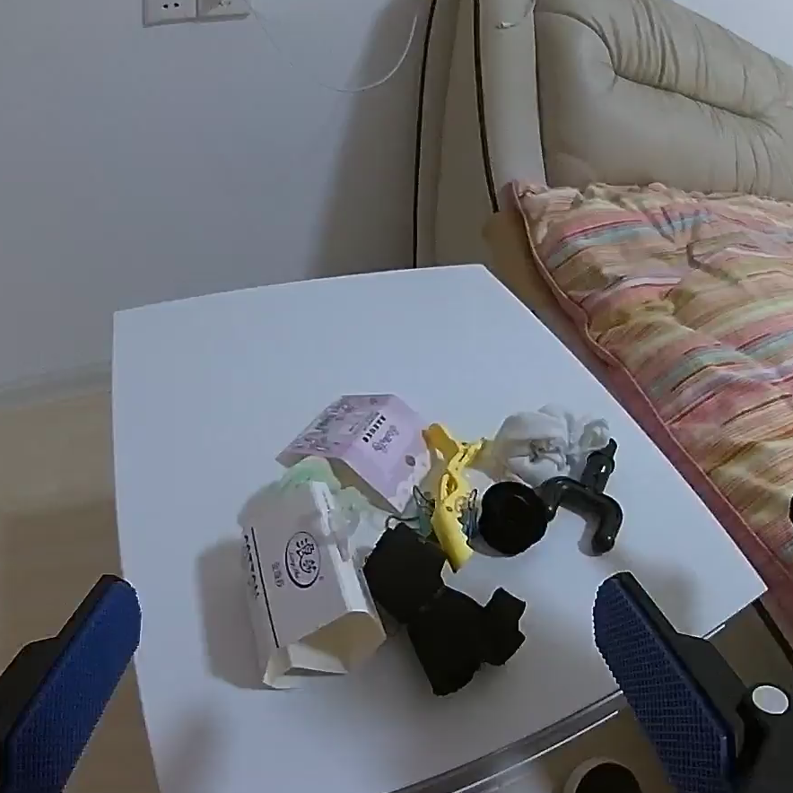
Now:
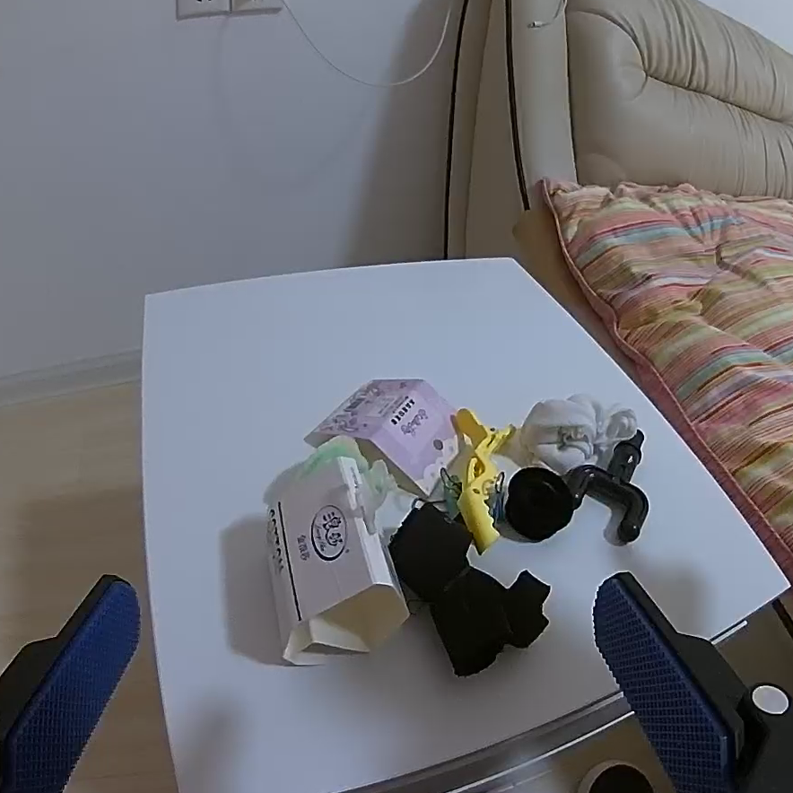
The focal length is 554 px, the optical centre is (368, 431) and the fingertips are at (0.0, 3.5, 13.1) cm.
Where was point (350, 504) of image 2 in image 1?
[323, 531]
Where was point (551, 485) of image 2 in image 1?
[524, 498]
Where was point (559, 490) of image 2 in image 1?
[532, 503]
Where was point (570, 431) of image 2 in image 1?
[542, 443]
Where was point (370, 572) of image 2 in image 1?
[344, 599]
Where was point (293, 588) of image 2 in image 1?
[270, 615]
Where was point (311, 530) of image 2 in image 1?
[285, 557]
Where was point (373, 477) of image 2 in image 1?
[345, 499]
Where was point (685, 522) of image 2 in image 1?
[661, 526]
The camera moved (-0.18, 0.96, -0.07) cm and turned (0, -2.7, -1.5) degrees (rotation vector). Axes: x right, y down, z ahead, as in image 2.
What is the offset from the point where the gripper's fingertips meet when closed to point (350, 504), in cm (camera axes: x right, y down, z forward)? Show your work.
Match in image 1: (323, 531)
Lens distortion: small
Without the rotation = (323, 531) rotated by (0, 2.7, 1.5) degrees = (347, 530)
Disparity in y = 530 - 504 = 26 px
Pixels from centre = 530 - 431 = 99 px
Depth = (focal length * move down - pixels from centre * move ahead) / disparity = (554 * 0.96 - 99 * (-0.07)) / 26 = (531.84 - (-6.93)) / 26 = 538.77 / 26 = 20.7 cm
Right of the camera = (x - centre x) * depth / focal length = (350 - 368) * 20.7 / 554 = -0.7 cm
Down from the camera = (y - centre y) * depth / focal length = (504 - 431) * 20.7 / 554 = 2.7 cm
Offset = (right, down, depth) - fingertips = (-0.7, 2.7, 20.7) - (0.0, 3.5, 13.1) = (-0.7, -0.8, 7.6) cm
Between the fingers? no
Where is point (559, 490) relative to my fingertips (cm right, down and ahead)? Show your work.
Match in image 1: (532, 503)
Lens distortion: small
Without the rotation = (532, 503) rotated by (0, 2.7, 1.5) degrees = (559, 509)
Disparity in y = 509 - 490 = 19 px
Pixels from centre = 509 - 431 = 78 px
Depth = (focal length * move down - pixels from centre * move ahead) / disparity = (554 * 0.96 - 78 * (-0.07)) / 19 = (531.84 - (-5.46)) / 19 = 537.3 / 19 = 28.3 cm
Right of the camera ≈ 10.2 cm
Down from the camera ≈ 3.1 cm
Offset = (right, down, depth) - fingertips = (10.2, 3.1, 28.3) - (0.0, 3.5, 13.1) = (10.2, -0.4, 15.2) cm
Between the fingers? no
